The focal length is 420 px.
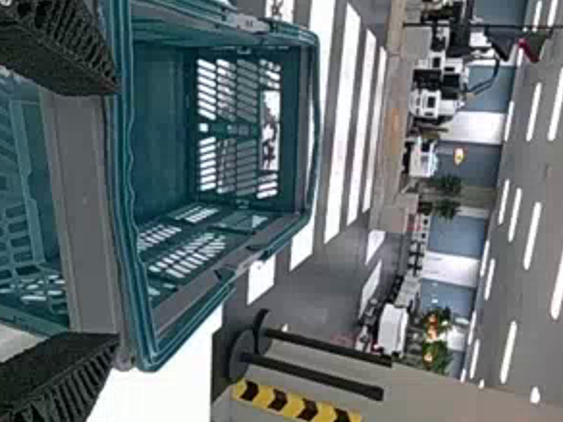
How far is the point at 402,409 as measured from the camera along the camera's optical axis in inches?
97.46

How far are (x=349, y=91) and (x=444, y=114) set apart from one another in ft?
19.546

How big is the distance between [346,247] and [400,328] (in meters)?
3.989

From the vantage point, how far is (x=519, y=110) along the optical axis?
433.65 inches

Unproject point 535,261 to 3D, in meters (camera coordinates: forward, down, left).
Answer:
(7.181, 0.863, -4.348)

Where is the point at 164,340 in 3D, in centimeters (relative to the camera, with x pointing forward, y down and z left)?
(24.2, 7.5, 6.8)

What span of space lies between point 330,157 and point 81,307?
380.5 centimetres

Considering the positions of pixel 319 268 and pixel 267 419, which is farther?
pixel 319 268

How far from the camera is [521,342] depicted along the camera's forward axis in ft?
23.257

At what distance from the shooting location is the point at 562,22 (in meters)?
7.611

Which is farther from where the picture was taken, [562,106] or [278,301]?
[562,106]

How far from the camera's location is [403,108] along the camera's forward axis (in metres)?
7.213

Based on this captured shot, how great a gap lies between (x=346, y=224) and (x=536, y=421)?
2821 mm

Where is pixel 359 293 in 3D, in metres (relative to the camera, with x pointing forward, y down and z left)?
(6.592, 1.307, -1.226)

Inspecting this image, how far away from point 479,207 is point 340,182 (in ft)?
35.583

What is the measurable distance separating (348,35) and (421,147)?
531.3 centimetres

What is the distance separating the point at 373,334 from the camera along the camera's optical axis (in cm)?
873.6

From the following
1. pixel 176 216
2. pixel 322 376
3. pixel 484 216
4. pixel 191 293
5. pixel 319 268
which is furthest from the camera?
pixel 484 216

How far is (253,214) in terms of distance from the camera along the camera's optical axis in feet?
1.553

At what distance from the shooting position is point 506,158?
12.087m

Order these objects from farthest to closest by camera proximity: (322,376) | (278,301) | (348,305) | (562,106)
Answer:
(562,106) > (348,305) > (278,301) > (322,376)

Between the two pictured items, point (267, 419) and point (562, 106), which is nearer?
point (267, 419)

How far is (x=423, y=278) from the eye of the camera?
47.601 ft
